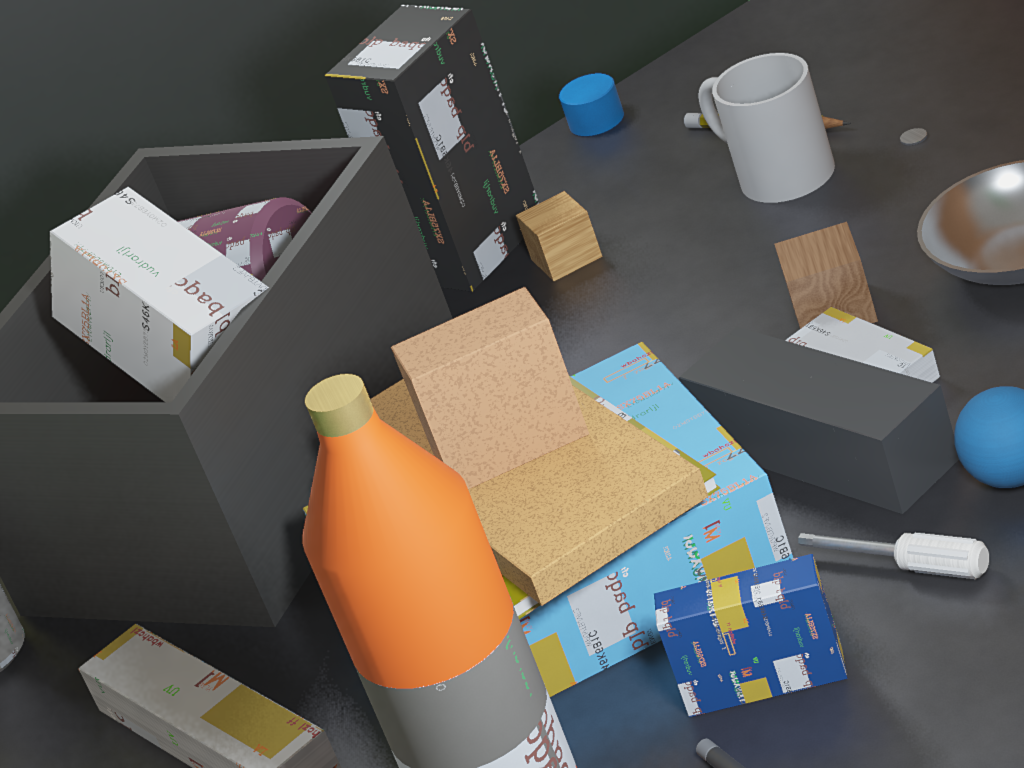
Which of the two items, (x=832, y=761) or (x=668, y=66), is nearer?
(x=832, y=761)

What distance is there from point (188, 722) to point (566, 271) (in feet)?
1.644

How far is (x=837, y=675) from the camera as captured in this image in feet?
5.234

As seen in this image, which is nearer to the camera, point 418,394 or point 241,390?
point 418,394

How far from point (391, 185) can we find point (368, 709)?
394mm

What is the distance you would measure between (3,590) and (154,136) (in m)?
0.620

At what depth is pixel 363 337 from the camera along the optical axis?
1892 millimetres

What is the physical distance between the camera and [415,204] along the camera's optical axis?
2028 mm

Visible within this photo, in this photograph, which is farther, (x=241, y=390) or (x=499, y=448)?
(x=241, y=390)

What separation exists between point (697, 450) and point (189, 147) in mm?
494

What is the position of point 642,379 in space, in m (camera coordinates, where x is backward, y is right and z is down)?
(-1.762, 0.080, -0.003)

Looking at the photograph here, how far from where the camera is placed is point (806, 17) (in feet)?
7.339

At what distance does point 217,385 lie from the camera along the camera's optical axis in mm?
1743

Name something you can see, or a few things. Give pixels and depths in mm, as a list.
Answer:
- box (750,635): 1578 mm
- cylinder (591,104): 2170 mm

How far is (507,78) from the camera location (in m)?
2.548

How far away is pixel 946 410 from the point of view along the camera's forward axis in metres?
1.707

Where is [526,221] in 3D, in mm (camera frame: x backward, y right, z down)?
(-2031, 10, -115)

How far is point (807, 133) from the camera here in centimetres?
200.5
